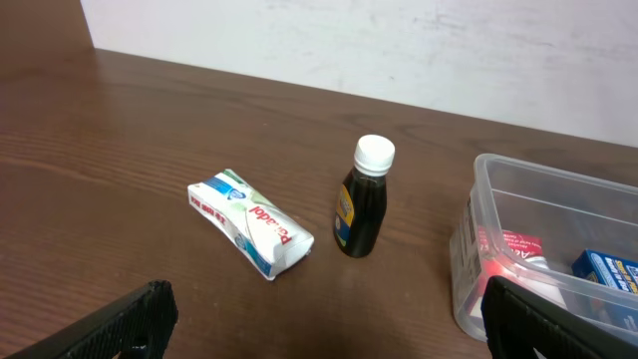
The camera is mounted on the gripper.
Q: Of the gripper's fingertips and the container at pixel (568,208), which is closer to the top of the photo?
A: The container at pixel (568,208) is closer to the top edge than the gripper's fingertips.
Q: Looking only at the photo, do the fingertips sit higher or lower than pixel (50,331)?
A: In the photo, the fingertips appear higher than pixel (50,331).
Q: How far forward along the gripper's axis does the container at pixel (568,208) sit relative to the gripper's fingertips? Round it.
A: About 18 cm, forward only.
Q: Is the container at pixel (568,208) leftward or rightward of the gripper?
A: Right.
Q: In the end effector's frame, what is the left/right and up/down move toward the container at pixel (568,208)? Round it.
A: It's 22 cm right and 8 cm down in the gripper's frame.
